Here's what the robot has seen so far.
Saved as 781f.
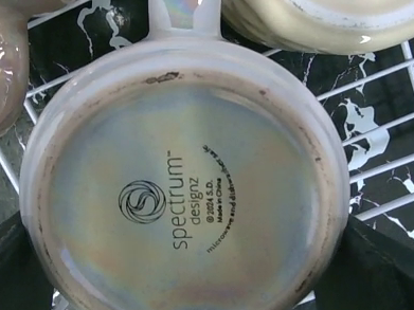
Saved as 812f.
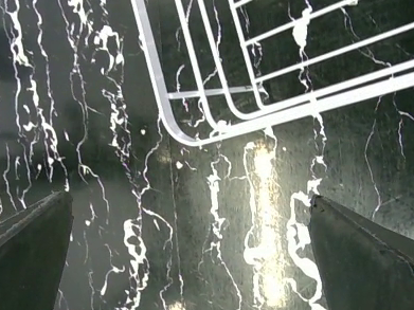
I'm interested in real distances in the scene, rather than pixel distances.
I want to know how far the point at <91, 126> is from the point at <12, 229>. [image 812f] The straight-line distance between the point at <91, 126> and the point at <12, 229> is 12.7 inches.
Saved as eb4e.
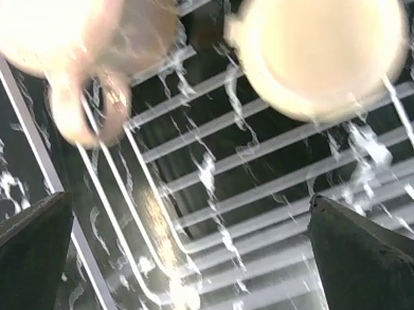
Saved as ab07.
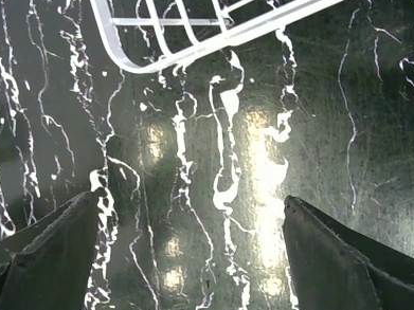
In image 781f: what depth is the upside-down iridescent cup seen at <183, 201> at The upside-down iridescent cup seen at <183, 201> lies at roughly 4.1 inches from the camera.
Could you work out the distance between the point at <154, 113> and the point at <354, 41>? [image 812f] The point at <354, 41> lies at a distance from the point at <154, 113> of about 7.1 inches.
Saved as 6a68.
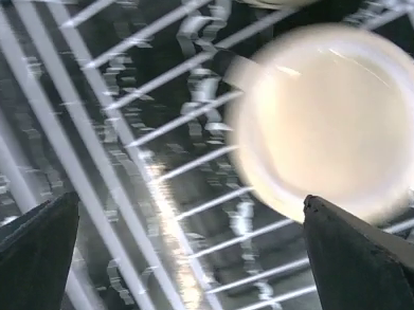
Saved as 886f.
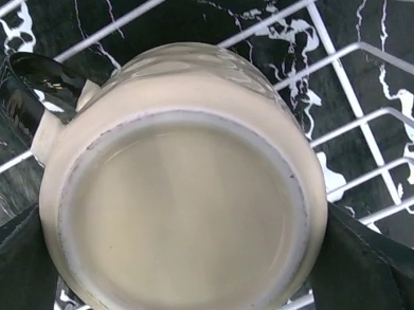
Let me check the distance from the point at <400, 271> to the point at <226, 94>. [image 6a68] The straight-line distance between the point at <400, 271> and the point at <226, 94> is 8.4 inches.
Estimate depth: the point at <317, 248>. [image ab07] Along the camera's viewing axis, the point at <317, 248> is 4.3 inches out.
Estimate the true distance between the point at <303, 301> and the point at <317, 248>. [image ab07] The actual distance between the point at <303, 301> and the point at <317, 248> is close to 0.9 inches.
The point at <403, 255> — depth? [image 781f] From the lens, the point at <403, 255> is about 3.6 inches away.
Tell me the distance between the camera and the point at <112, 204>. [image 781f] Relative to the camera, the point at <112, 204> sits at a depth of 4.1 inches.
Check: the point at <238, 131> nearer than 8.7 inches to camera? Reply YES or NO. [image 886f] YES
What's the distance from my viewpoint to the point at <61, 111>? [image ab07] As far as I can tell, the point at <61, 111> is 15.4 inches from the camera.
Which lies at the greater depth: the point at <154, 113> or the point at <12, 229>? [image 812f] For the point at <154, 113> versus the point at <12, 229>, the deeper object is the point at <154, 113>.
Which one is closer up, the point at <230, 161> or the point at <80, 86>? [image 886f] Comparing how far the point at <230, 161> and the point at <80, 86> are from the camera, the nearer is the point at <230, 161>.
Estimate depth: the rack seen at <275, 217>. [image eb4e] The depth of the rack seen at <275, 217> is 13.1 inches.
